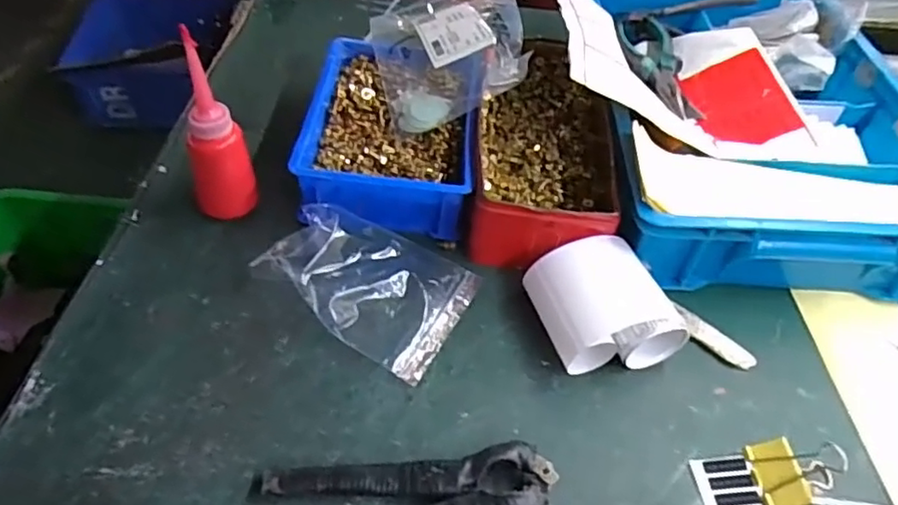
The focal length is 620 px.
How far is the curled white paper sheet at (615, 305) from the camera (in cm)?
45.2
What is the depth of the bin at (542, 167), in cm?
56.4
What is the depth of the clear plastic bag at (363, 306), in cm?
47.5
